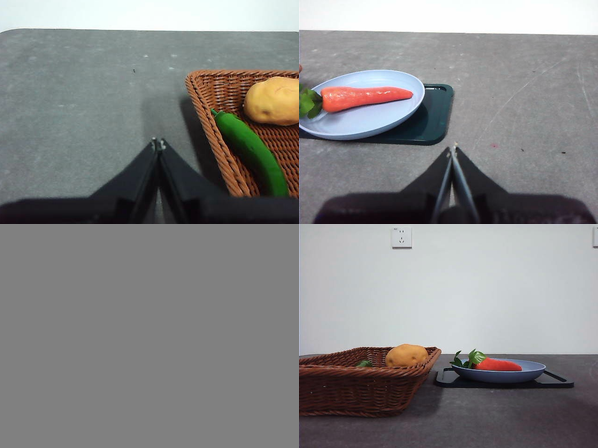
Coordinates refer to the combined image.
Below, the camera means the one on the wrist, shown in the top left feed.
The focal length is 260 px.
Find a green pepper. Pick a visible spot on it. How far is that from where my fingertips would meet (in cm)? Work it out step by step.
Where the fingertips would meet: at (158, 147), depth: about 13.3 cm
Green pepper: at (251, 152), depth: about 27.3 cm
Forward = object depth - fingertip depth = 27.3 - 13.3 = 14.0 cm
Right of the fingertips: about 9.8 cm
Down from the fingertips: about 3.4 cm
Distance = sqrt(forward^2 + right^2 + down^2) = sqrt(14.0^2 + 9.8^2 + 3.4^2) = 17.4 cm
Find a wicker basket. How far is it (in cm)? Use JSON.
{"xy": [212, 123], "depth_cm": 26.9}
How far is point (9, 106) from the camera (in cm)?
38.9
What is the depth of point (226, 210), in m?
0.053
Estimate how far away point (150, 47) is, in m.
0.642
